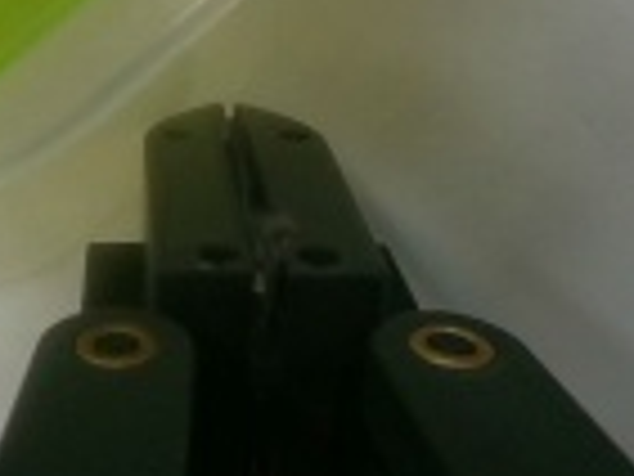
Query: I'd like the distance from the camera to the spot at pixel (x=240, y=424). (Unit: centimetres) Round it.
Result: Maybe 8 cm.
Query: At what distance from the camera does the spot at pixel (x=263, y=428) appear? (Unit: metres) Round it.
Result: 0.08 m from the camera.
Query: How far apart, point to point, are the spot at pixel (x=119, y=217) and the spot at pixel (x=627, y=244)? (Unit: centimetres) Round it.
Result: About 6 cm.
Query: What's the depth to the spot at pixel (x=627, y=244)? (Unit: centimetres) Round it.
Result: About 12 cm from the camera.
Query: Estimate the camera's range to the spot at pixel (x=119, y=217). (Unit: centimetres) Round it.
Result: Estimated at 10 cm.
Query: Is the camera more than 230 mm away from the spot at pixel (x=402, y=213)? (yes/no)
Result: No
